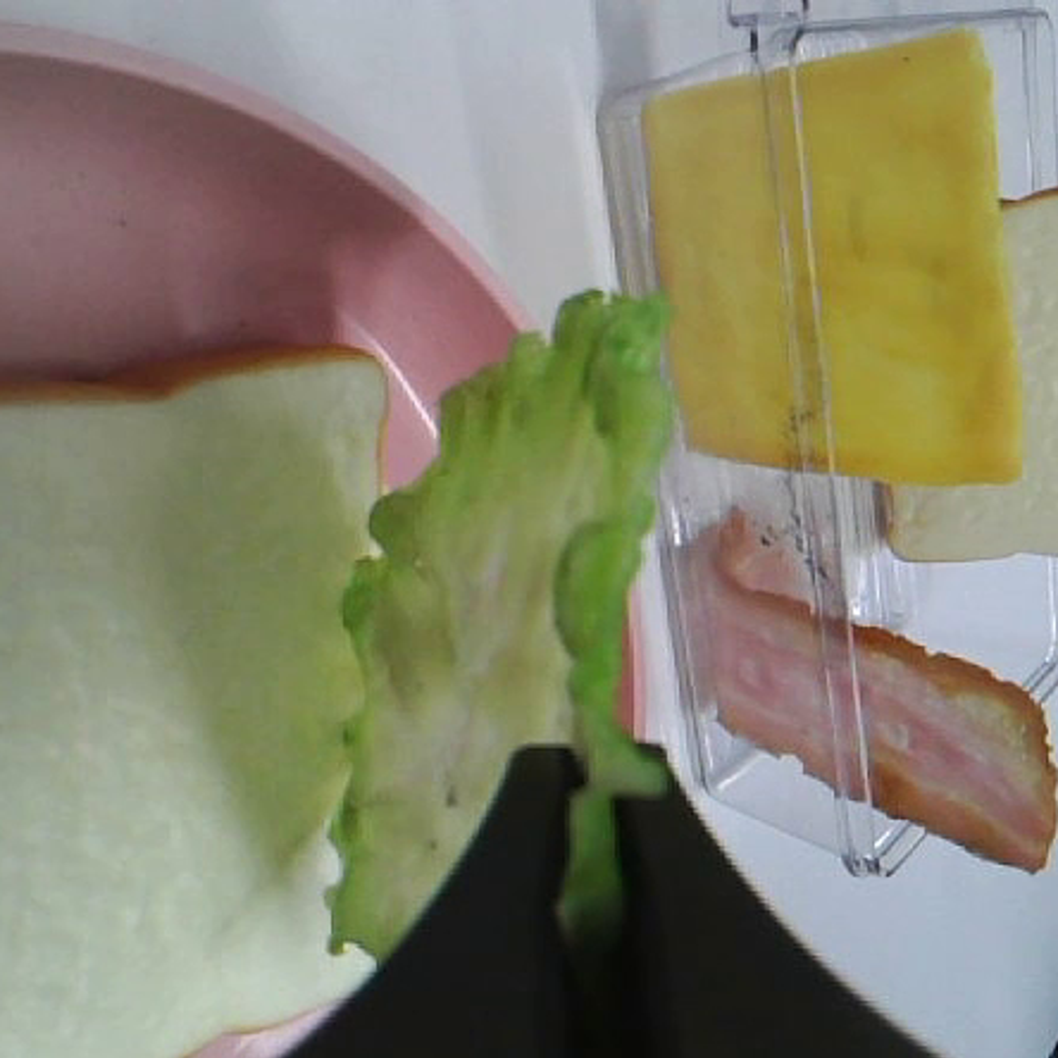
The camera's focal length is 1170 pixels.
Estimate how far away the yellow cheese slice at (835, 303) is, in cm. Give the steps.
Actual size ≈ 7.9 cm
Edge pixels: (813, 61), (851, 474)
Apparent size = √((851 − 813)² + (474 − 61)²) = 415 px
Depth = focal length × actual size ÷ apparent size = 1170 × 7.9 ÷ 415 = 22.3 cm
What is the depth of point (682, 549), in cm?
28.7
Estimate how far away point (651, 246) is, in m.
0.26
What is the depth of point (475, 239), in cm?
23.2
